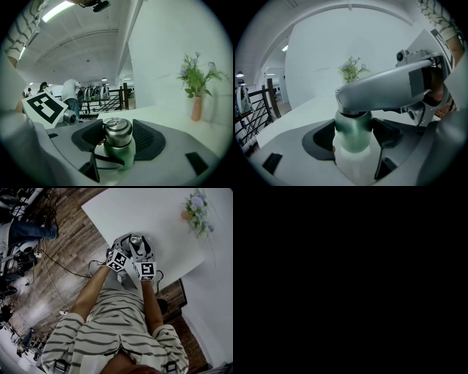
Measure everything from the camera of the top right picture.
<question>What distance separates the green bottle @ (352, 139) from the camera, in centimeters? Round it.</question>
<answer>The camera is 8 cm from the green bottle @ (352, 139).</answer>
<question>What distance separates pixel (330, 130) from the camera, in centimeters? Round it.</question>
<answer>The camera is 8 cm from pixel (330, 130).</answer>
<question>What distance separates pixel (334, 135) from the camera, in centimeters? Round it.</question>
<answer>The camera is 10 cm from pixel (334, 135).</answer>
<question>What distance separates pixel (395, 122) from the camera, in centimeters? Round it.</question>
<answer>The camera is 7 cm from pixel (395, 122).</answer>
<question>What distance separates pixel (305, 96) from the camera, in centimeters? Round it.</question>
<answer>The camera is 56 cm from pixel (305, 96).</answer>
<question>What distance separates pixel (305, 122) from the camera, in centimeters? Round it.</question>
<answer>The camera is 18 cm from pixel (305, 122).</answer>
